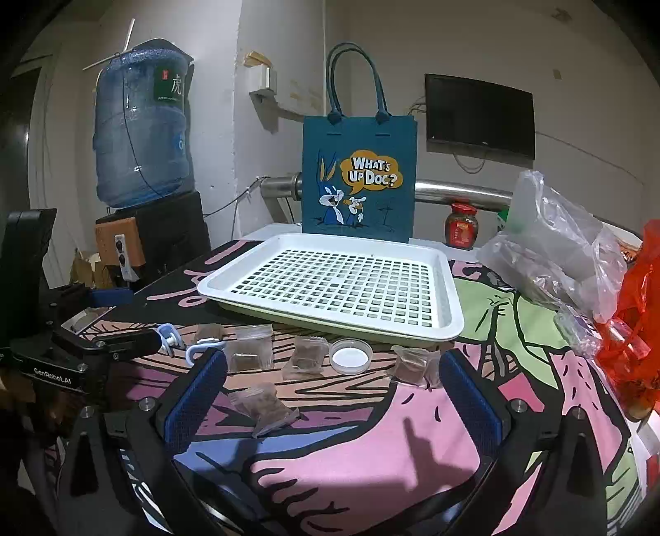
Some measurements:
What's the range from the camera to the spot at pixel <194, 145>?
0.570 metres, roughly.
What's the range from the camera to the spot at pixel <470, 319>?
0.288 metres, roughly.
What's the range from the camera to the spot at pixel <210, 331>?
0.241 metres, roughly.
